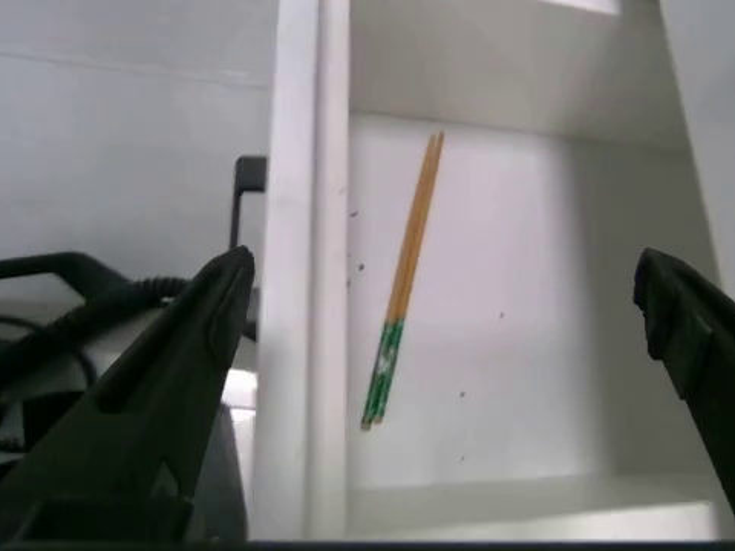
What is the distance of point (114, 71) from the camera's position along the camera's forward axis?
2.603 ft

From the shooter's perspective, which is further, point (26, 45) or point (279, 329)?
point (26, 45)

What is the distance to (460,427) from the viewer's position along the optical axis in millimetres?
334

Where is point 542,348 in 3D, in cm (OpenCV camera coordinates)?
(13.0, 5.5, 35.9)

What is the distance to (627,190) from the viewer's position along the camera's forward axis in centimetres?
40.7

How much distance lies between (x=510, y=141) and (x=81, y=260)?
416 millimetres

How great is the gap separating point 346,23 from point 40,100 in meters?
0.69

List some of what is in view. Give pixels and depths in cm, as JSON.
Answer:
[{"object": "drawer", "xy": [308, 230], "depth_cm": 19.7}, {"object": "chopsticks", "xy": [403, 283], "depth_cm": 36.2}]

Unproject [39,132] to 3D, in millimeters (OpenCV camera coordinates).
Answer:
(-471, -206, 752)

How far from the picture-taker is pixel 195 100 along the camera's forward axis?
0.80 m

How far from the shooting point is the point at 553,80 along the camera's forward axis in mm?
349

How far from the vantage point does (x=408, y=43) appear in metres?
0.32

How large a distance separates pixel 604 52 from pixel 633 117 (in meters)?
0.09

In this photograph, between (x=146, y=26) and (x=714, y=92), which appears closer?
(x=714, y=92)

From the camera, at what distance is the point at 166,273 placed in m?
0.72

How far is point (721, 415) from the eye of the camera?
0.275 feet

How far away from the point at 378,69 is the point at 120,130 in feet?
1.86

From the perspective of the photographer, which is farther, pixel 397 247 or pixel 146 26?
pixel 146 26
